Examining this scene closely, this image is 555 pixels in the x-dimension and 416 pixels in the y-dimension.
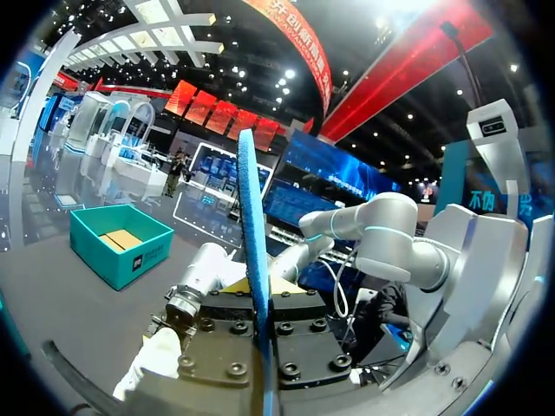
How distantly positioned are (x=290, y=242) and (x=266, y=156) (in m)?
4.659

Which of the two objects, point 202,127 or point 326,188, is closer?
point 326,188

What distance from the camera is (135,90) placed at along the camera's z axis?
497.0 centimetres

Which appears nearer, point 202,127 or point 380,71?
point 380,71

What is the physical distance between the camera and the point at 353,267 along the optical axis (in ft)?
7.783

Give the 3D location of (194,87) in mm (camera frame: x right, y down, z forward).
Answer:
(-3026, -4763, 5661)

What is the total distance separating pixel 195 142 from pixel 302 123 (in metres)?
4.025

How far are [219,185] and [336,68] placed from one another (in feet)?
17.259

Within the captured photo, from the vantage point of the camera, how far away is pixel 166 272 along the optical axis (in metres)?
0.615

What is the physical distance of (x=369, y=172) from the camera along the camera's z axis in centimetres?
237.6

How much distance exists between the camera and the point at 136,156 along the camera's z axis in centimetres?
406.7

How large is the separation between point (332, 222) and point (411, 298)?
37.1 centimetres

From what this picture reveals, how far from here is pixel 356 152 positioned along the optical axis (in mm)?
6258

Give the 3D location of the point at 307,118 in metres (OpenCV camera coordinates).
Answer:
(1.285, -3.173, 5.908)

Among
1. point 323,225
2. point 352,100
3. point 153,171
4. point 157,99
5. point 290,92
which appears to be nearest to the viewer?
point 323,225

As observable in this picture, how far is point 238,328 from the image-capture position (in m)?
0.065

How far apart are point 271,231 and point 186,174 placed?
4.770 metres

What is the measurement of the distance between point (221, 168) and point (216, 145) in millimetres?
932

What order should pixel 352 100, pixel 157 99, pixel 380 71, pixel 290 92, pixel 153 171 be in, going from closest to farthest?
pixel 380 71
pixel 352 100
pixel 153 171
pixel 290 92
pixel 157 99

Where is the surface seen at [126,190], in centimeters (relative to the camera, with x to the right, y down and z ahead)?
(-338.2, -40.3, 329.1)

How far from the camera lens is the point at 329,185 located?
2458 millimetres

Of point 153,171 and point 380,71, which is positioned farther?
point 153,171

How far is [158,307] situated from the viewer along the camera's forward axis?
42.2 cm
